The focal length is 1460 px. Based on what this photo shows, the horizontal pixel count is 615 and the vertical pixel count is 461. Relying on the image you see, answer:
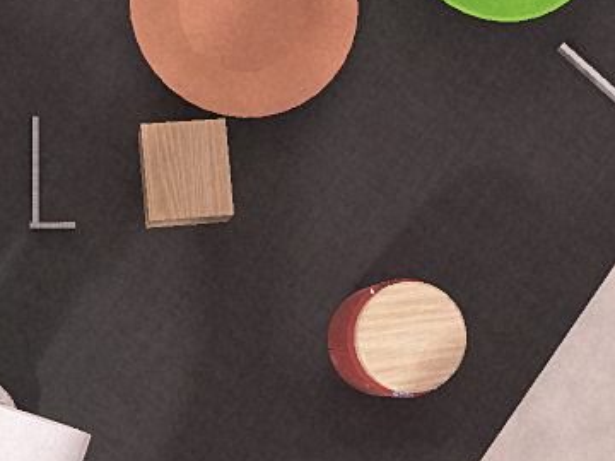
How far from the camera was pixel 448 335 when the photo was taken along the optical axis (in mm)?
910

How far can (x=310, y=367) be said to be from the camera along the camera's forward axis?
99.3 centimetres

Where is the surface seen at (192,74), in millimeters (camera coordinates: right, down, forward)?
(-78, -105, 989)

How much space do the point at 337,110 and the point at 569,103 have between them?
167 millimetres

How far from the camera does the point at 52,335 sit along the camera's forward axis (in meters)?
0.968

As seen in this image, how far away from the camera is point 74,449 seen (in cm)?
69.8

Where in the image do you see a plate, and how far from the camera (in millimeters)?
(243, 4), 1007 millimeters

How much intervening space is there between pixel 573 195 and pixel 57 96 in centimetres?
36.4

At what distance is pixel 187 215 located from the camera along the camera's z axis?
3.104 ft

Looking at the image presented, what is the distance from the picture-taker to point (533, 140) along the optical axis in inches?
40.73

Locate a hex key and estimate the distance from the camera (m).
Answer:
(36, 185), 0.970 m

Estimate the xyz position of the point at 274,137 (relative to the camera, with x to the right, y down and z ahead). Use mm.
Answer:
(-23, -64, 1005)

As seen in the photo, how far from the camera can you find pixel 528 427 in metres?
1.883

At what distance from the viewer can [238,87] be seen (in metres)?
0.994
